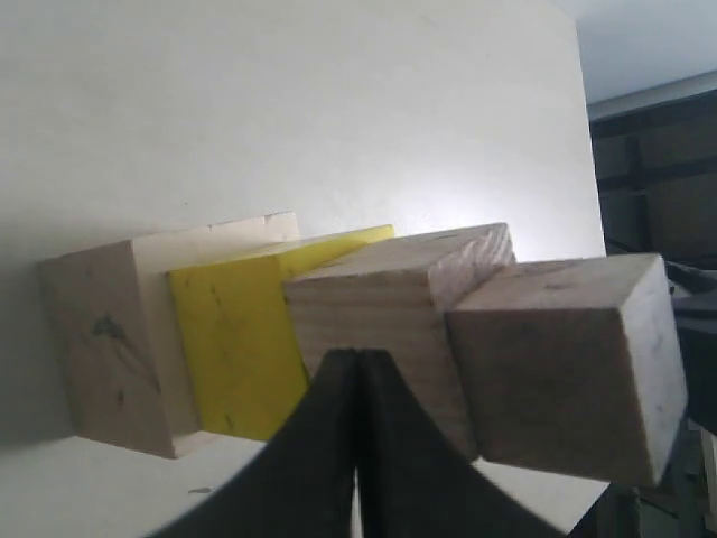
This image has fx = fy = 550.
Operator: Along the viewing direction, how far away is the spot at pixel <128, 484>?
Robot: 25.8 cm
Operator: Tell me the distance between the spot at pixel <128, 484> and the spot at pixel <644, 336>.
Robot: 23.6 cm
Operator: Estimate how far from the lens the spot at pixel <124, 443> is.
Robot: 21.3 cm
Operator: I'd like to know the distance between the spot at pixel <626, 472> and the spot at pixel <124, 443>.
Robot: 17.7 cm
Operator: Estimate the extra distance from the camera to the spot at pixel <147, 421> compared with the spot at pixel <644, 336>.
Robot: 8.1 cm
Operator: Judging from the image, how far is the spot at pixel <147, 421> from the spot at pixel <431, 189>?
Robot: 35.3 cm
